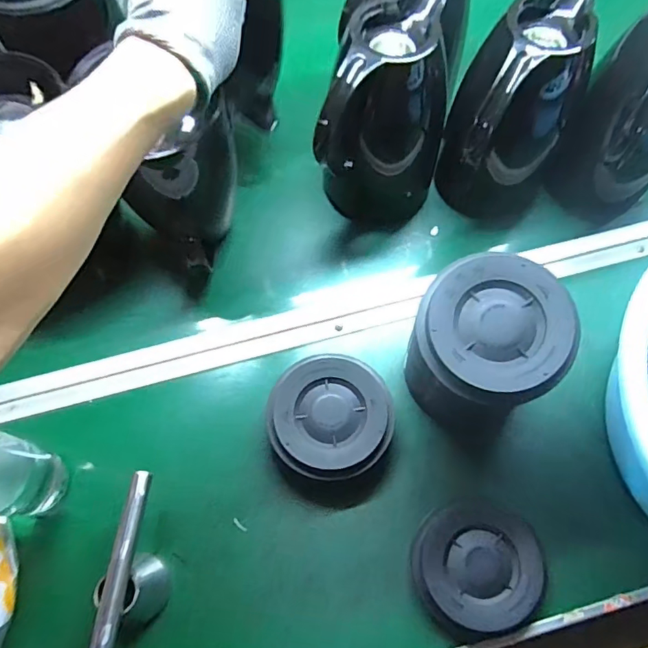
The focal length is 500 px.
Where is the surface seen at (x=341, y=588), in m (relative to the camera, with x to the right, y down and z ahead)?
(0.017, 0.247, 0.440)

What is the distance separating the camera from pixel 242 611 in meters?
0.442

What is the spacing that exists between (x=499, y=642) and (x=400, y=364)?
0.926ft

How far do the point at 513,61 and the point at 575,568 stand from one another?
0.464m

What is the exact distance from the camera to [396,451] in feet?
1.637

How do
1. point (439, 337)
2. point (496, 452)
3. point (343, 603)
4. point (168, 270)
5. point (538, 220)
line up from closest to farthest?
1. point (439, 337)
2. point (343, 603)
3. point (496, 452)
4. point (168, 270)
5. point (538, 220)

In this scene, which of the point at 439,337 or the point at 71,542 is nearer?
the point at 439,337

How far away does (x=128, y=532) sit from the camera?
1.361ft

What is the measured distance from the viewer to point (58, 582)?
1.488ft

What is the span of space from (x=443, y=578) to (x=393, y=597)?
0.052 meters

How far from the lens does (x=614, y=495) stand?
472mm

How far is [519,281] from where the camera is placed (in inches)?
15.35

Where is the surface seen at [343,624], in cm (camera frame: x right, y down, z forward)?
(1.8, 27.6, 43.0)

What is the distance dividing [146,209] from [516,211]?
1.375 feet

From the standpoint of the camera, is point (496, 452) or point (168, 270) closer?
point (496, 452)

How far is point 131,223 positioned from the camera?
50.2 centimetres

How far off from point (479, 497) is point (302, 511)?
0.174 m

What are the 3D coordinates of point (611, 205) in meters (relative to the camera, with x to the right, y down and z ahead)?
(0.333, -0.134, 0.585)

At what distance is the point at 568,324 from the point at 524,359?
0.138ft

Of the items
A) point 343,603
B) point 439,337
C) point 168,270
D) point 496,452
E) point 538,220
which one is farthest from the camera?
point 538,220

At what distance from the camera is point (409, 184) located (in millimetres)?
572

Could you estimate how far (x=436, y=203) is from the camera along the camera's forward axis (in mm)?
611
